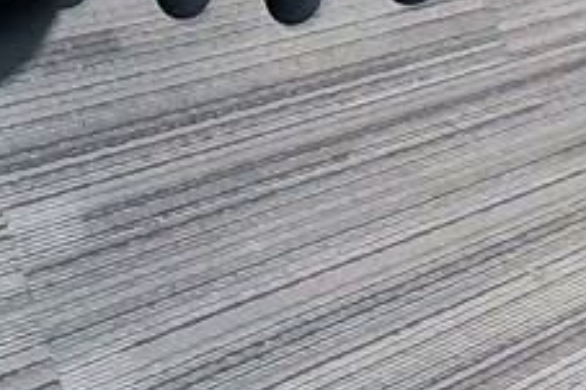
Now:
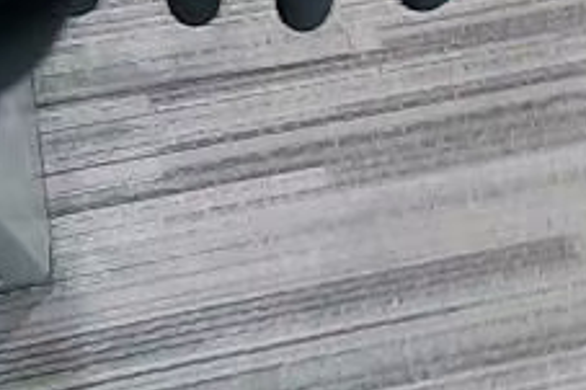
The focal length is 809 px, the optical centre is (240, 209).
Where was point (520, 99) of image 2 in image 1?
out of view
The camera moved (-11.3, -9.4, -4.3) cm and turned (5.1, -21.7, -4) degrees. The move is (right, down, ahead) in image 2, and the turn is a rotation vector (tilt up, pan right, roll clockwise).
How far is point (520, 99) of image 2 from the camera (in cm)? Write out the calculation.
In image 1: out of view, so can't triangulate
Estimated depth ≈ 63.9 cm
